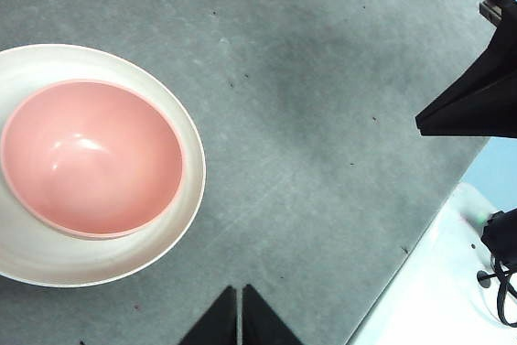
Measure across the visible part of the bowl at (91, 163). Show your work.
Real size ≈ 11.6 cm
Opposite edges: (29, 96), (153, 220)
Apparent size = √((153 − 29)² + (220 − 96)²) = 175 px
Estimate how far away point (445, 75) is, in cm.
59.5
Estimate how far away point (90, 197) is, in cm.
31.8
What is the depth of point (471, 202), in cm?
50.9
